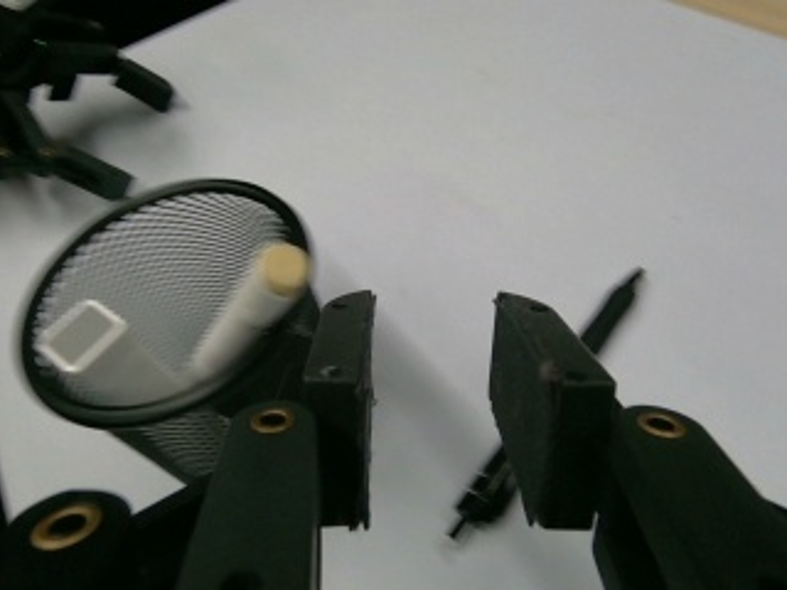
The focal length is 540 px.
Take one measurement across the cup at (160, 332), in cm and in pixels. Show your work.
Real span: about 8.6 cm
Edges: (80, 422), (279, 201)
Span in pixels = sqrt((279 - 80)^2 + (422 - 201)^2) = 297 px
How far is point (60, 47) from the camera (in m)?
0.34
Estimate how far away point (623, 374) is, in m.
0.22
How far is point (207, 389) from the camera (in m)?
0.14
